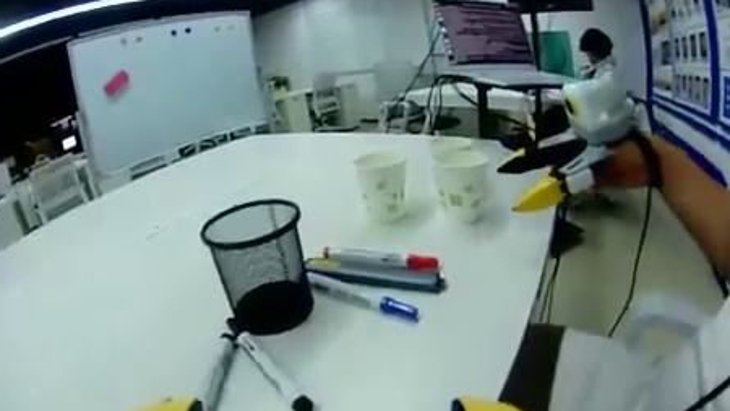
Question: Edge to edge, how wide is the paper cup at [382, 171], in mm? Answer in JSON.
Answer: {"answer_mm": 60}

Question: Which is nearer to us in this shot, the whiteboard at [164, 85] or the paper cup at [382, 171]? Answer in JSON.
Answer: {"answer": "paper cup"}

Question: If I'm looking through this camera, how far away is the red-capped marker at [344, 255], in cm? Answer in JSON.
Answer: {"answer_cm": 38.2}

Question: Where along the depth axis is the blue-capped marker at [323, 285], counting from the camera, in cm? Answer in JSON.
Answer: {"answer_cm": 34.2}

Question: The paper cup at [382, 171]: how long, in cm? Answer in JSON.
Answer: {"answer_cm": 9.8}

